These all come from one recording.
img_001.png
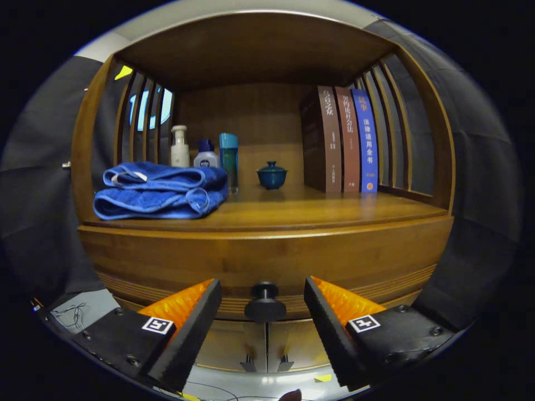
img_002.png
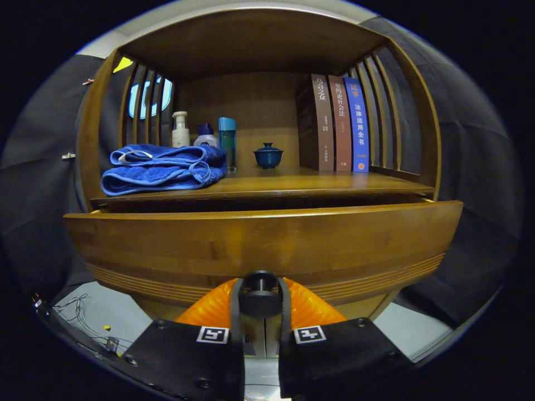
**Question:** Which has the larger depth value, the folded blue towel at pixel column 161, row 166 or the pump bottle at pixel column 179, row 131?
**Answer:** the pump bottle

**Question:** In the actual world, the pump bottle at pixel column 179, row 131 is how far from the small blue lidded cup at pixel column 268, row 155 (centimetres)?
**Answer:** 22.1 cm

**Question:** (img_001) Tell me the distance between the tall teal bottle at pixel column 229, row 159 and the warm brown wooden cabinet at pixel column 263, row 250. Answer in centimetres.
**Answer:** 26.6 cm

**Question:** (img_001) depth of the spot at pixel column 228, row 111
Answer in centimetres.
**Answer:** 46.0 cm

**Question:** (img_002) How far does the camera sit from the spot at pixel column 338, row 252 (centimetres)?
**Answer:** 13.6 cm

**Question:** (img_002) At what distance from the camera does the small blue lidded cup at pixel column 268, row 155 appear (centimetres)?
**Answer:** 39.8 cm

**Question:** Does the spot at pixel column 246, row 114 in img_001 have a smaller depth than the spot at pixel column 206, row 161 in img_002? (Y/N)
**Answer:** N

